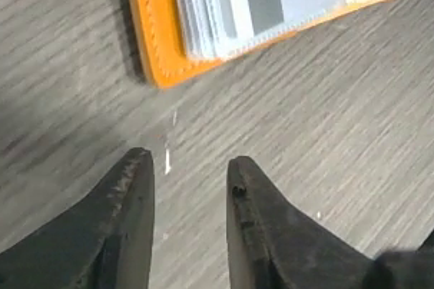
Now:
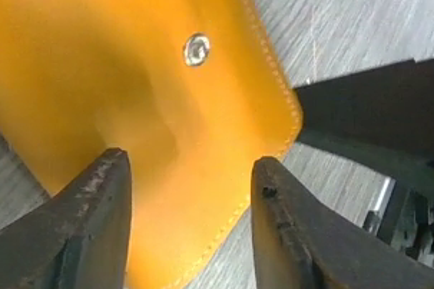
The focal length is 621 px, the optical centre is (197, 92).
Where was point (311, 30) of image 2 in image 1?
out of view
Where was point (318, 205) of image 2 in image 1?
on the gripper
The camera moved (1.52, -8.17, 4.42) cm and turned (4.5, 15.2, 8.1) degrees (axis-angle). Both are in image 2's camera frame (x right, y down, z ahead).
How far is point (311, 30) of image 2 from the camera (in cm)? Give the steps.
Match in image 1: out of view, so can't triangulate
Depth by eye: about 28.7 cm
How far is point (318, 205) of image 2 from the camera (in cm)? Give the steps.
Match in image 1: it moves with the camera, so can't triangulate
Depth by eye: about 10.7 cm
